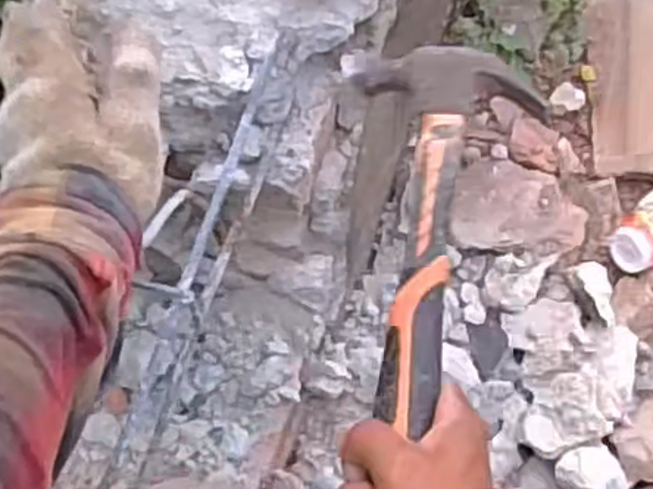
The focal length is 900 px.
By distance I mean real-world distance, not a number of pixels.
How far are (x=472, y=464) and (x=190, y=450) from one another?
28.8cm

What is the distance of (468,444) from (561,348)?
341 mm

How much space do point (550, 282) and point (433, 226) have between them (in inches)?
13.22

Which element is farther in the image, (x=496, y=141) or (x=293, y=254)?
(x=496, y=141)

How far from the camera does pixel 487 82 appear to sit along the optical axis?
1.700 feet

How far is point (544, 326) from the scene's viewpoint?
2.480 ft

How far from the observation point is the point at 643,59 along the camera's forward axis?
0.87 meters

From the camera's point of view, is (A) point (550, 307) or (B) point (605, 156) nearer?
(A) point (550, 307)

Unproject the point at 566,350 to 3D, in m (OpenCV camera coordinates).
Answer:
(0.206, 0.090, 0.746)

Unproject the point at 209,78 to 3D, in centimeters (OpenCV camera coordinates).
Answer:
(-6.6, -9.7, 54.2)

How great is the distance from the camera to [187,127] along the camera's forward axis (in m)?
0.57

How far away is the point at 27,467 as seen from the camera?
1.192ft

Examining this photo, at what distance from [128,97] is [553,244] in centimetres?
46.1

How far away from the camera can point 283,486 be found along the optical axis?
2.283ft

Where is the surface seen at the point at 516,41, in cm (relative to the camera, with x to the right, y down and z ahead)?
(19.1, -20.1, 88.5)

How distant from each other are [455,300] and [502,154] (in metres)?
0.16

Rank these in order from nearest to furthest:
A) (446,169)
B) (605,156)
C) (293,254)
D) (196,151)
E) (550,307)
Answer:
(446,169)
(196,151)
(293,254)
(550,307)
(605,156)

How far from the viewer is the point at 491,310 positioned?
771 mm

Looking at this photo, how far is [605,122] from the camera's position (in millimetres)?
864

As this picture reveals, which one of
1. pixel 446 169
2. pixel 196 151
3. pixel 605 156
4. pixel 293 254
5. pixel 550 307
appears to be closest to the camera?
pixel 446 169

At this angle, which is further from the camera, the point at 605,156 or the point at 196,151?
the point at 605,156

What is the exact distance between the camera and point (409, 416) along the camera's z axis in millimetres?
450

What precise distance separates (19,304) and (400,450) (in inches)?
7.07
